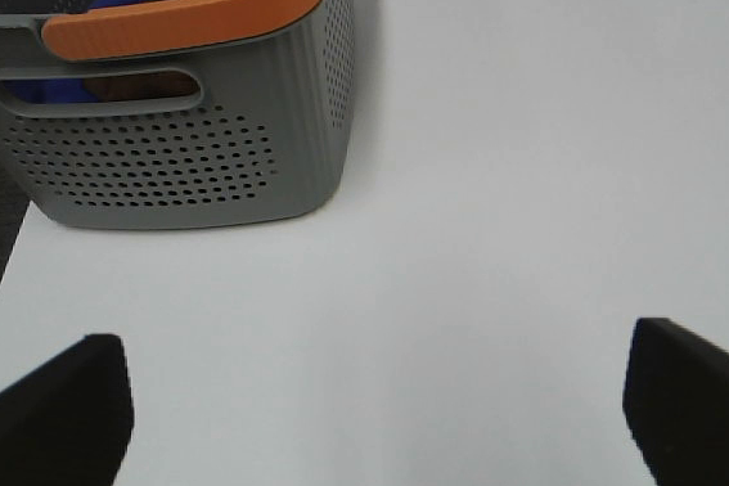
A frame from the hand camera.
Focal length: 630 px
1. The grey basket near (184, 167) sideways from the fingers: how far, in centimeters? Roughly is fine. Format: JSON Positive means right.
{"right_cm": -12}
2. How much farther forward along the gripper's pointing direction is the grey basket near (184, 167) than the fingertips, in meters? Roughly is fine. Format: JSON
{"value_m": 0.29}
